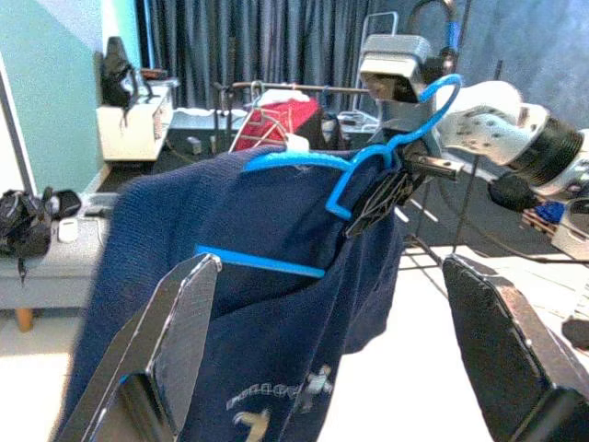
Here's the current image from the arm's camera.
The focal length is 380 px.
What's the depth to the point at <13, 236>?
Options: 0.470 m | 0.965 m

0.965 m

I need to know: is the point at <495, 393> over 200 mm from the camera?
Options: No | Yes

No

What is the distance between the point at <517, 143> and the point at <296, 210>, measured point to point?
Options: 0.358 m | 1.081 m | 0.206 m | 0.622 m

0.206 m

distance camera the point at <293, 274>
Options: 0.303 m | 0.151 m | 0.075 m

0.303 m

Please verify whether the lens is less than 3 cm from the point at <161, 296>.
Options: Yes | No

No

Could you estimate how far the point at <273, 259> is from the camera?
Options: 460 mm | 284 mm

284 mm

